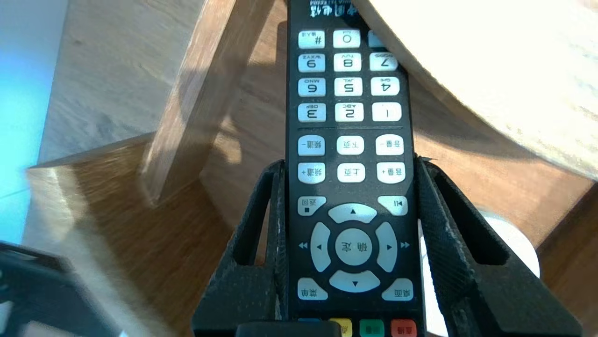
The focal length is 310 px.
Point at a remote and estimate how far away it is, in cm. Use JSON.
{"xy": [348, 93], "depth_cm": 9.3}
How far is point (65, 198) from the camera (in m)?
0.125
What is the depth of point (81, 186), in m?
0.129
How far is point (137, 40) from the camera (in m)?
0.625
